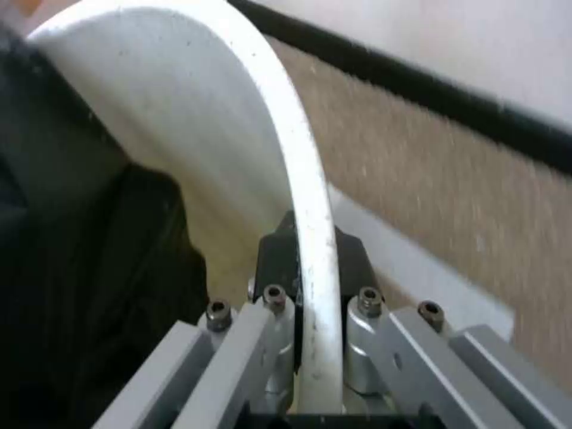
### What is the depth value of pixel (529, 123)?
377 millimeters

### Can you estimate how far pixel (397, 202) is from pixel (516, 25)?
207 millimeters

### From where this photo was taken, how far away is pixel (496, 39)?
339 millimeters

### please estimate depth for pixel (507, 25)
320 millimeters

### How far into the scene is pixel (397, 202), counting from the camera?
439 millimeters

